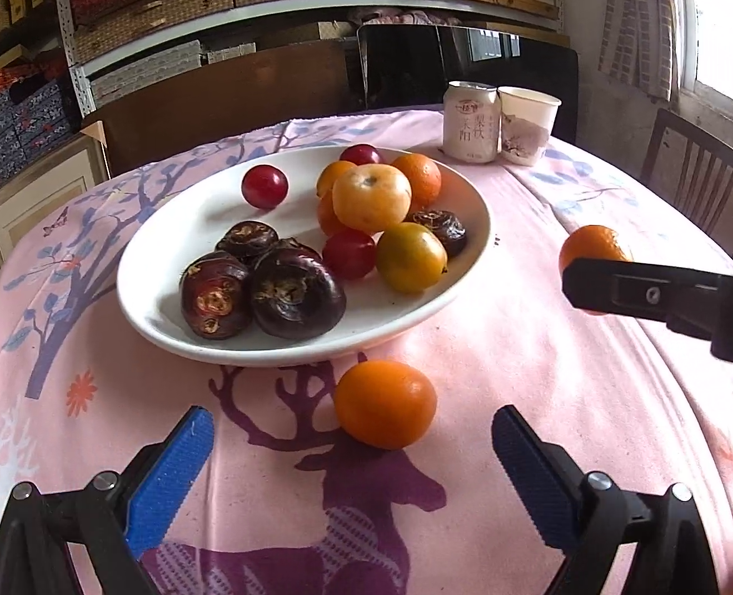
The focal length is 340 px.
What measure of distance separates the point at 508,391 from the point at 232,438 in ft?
0.438

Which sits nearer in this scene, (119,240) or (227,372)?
(227,372)

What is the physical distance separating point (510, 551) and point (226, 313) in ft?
0.544

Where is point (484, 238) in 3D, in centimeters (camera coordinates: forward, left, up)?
(18.6, -6.8, 3.4)

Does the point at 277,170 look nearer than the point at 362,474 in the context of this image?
No

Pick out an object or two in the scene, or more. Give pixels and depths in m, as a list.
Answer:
- cloth (459, 486): 0.121 m
- pink tablecloth (551, 371): 0.158 m

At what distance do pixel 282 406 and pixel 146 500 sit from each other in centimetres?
9.4

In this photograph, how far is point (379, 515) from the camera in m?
0.114

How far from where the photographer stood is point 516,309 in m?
0.191

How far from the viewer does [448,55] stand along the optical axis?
1720 millimetres

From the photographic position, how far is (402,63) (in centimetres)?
90.5

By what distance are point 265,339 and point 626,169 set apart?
1.587m

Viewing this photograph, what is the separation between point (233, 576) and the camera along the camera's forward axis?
0.093m

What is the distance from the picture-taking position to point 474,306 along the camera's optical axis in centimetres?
19.5

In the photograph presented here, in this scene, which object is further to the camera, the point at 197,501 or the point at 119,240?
the point at 119,240

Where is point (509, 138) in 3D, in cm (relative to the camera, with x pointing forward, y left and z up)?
(33.8, -16.4, 18.4)

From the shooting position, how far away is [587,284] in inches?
4.13

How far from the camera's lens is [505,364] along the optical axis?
164mm
